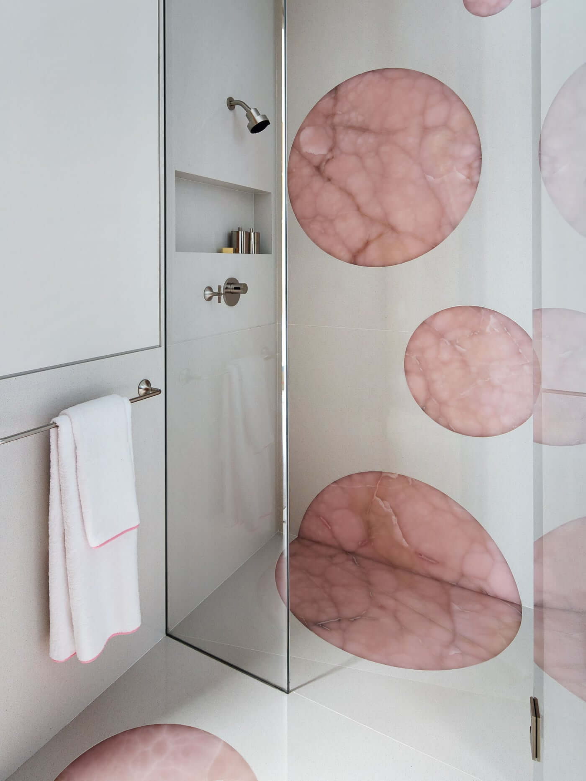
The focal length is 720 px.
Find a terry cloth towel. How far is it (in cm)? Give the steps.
Location: (91, 529)
Endpoints: (87, 661), (98, 398)
Apparent size = √((98 − 87)² + (661 − 398)²) = 263 px
Real size ≈ 77.0 cm
Distance = focal length × real size / apparent size = 720 × 77.0 / 263 = 210.8 cm
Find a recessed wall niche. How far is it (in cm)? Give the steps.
Location: (218, 213)
Endpoints: (175, 209), (272, 218)
Apparent size = √((272 − 175)² + (218 − 209)²) = 97 px
Real size ≈ 31.8 cm
Distance = focal length × real size / apparent size = 720 × 31.8 / 97 = 236.0 cm
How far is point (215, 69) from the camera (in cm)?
228.9
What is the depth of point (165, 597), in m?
2.683
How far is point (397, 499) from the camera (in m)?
2.813
